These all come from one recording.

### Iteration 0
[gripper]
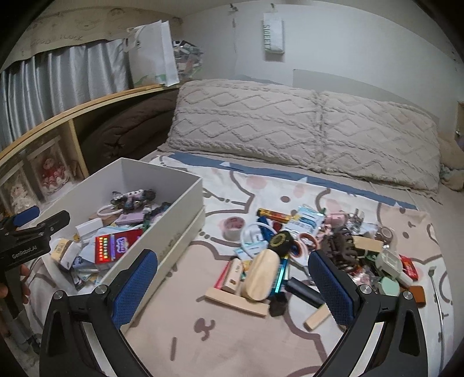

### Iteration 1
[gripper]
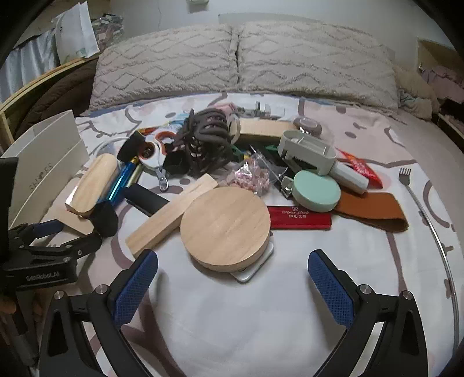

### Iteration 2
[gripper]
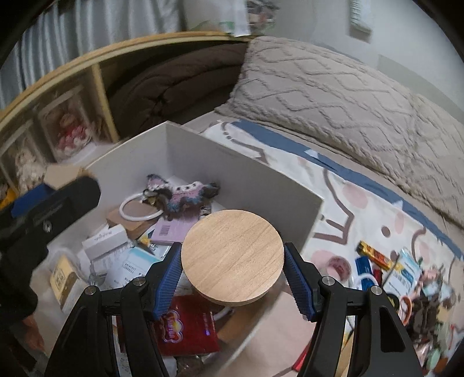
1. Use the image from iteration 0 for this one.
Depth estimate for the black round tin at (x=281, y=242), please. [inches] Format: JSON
{"answer_in": 11.3}
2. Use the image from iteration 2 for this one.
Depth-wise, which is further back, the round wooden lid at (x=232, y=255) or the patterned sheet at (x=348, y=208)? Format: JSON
{"answer": "patterned sheet"}
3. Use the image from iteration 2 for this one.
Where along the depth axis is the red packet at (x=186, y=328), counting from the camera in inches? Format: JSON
{"answer_in": 4.6}
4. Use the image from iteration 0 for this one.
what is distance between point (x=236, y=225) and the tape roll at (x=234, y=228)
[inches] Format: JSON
{"answer_in": 0.3}
